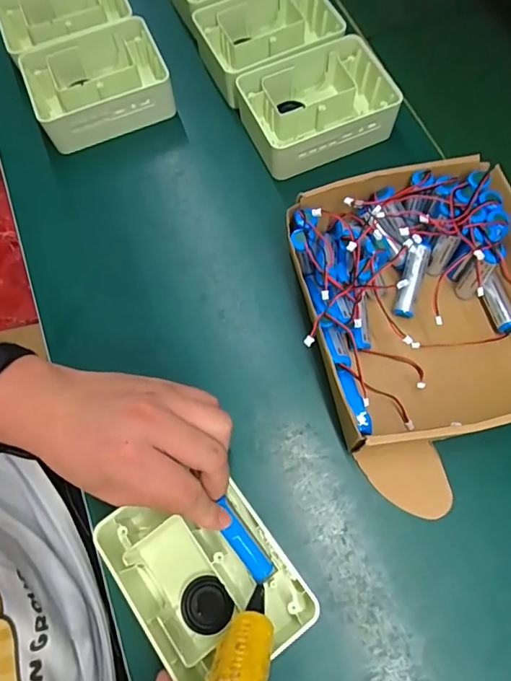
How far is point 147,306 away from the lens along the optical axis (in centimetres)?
47.0

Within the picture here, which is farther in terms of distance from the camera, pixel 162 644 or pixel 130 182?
pixel 130 182

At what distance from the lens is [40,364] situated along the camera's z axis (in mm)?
345

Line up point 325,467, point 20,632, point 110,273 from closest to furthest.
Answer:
point 20,632, point 325,467, point 110,273

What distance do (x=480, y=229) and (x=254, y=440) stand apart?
0.253m

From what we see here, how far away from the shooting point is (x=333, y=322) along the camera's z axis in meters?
0.395

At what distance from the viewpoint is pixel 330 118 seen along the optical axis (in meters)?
0.503

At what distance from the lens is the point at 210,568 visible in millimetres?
377

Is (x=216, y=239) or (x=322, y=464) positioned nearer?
(x=322, y=464)

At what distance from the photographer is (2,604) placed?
31.8 cm

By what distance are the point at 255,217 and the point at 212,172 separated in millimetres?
71

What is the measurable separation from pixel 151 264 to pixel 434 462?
0.316m

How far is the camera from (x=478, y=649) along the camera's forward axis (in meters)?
0.349

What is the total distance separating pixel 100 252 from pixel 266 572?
334mm

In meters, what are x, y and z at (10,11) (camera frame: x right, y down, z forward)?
(-0.281, -0.378, 0.557)

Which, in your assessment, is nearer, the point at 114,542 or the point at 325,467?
the point at 114,542

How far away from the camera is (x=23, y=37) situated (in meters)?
0.583

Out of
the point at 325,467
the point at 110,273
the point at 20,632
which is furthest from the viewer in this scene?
the point at 110,273

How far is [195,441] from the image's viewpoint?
0.317m

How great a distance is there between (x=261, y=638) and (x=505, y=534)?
0.206 metres

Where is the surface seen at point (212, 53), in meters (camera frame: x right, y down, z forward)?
(-0.048, -0.324, 0.546)

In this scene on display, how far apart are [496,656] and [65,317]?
17.78 inches

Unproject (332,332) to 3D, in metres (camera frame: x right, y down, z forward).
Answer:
(0.064, -0.007, 0.406)
